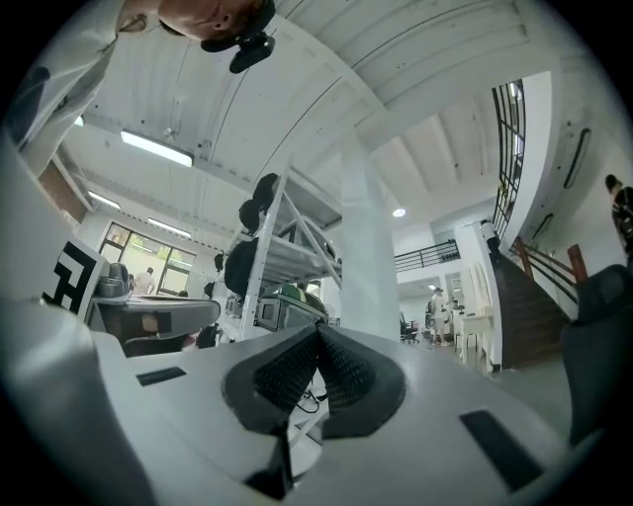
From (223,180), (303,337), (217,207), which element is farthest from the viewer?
(217,207)

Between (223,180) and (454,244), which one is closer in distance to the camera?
(223,180)

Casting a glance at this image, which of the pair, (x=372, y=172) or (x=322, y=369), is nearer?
(x=322, y=369)

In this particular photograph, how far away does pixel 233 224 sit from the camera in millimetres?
3141

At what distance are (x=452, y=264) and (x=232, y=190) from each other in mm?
6423

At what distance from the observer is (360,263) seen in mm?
719

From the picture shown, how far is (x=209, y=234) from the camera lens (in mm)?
3507

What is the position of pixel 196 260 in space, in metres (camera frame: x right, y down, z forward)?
(-3.644, 0.258, 3.768)

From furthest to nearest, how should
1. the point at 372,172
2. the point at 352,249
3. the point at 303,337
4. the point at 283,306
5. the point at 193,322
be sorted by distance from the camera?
the point at 372,172 → the point at 352,249 → the point at 283,306 → the point at 193,322 → the point at 303,337

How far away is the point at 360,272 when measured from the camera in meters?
0.702

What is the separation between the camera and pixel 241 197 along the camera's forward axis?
2.360 m

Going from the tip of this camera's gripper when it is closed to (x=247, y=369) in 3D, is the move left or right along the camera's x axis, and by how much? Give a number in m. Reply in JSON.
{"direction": "left", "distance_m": 0.022}

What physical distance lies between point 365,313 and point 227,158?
7.591 feet

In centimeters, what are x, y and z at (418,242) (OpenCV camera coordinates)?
(390.1, -35.7, 510.3)

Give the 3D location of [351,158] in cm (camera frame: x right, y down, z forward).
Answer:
(27.5, -75.3, 107.3)

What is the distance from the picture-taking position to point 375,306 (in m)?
0.583

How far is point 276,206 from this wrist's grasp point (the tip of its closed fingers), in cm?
62.7

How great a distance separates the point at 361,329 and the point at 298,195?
854mm

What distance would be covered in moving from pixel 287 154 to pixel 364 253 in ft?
5.265

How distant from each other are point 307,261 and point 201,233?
406.4 cm

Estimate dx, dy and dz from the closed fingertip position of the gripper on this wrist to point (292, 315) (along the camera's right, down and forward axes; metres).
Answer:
(-0.109, 0.242, 0.545)

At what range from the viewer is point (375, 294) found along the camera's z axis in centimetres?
60.4

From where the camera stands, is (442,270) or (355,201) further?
(442,270)

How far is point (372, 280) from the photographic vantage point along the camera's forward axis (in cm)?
63.7

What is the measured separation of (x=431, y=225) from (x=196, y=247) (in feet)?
26.966

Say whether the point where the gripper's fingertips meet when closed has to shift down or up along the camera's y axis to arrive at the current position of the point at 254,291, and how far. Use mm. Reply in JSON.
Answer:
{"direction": "down", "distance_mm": 86}

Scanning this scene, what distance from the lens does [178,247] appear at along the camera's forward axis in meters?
3.498
